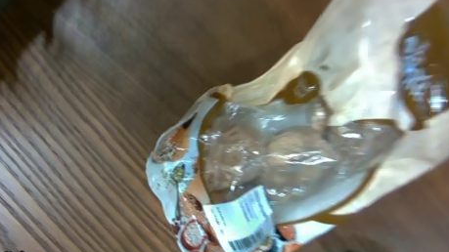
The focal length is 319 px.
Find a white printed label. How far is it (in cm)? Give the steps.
Pixel: (239, 221)
Edges: (216, 234), (272, 213)
Apparent size = √((272 - 216)² + (234 - 213)²) = 60 px
True size ≈ 3.7 cm
Distance = focal length × true size / apparent size = 319 × 3.7 / 60 = 19.7 cm
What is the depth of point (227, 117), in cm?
17.9
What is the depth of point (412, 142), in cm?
20.5
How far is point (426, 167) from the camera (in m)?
0.22
